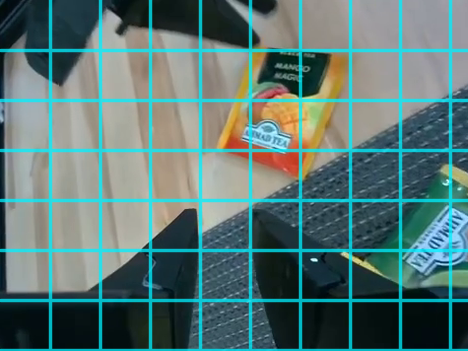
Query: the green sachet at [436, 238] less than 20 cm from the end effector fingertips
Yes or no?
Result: yes
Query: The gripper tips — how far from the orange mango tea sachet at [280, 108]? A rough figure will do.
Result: Around 12 cm to the orange mango tea sachet at [280, 108].
